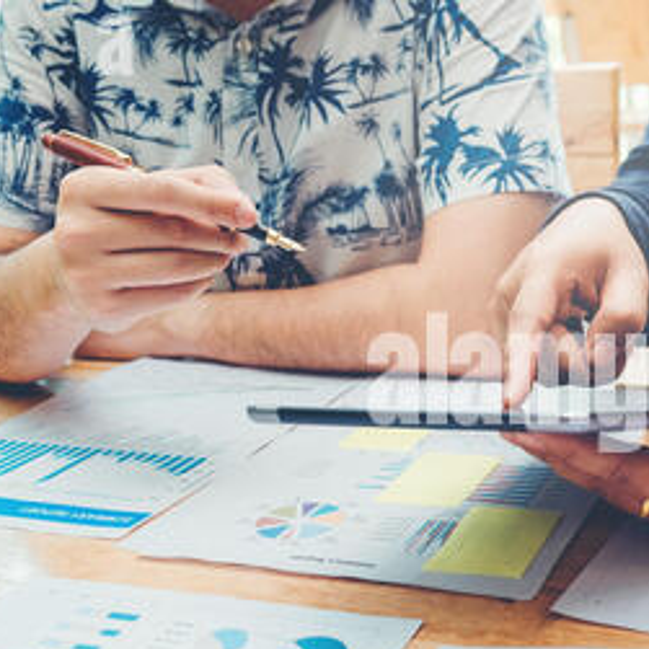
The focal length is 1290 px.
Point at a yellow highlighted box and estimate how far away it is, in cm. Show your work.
Location: (495, 541)
Edges: (425, 567), (562, 515)
Apparent size = sqrt((562 - 425)^2 + (567 - 515)^2) = 147 px
Physical size ≈ 8.1 cm
Depth = focal length * physical size / apparent size = 1290 * 8.1 / 147 = 71.1 cm
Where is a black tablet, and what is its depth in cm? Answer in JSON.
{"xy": [487, 414], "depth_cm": 65.0}
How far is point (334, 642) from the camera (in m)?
0.641
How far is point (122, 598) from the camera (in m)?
0.685
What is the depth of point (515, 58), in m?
1.063
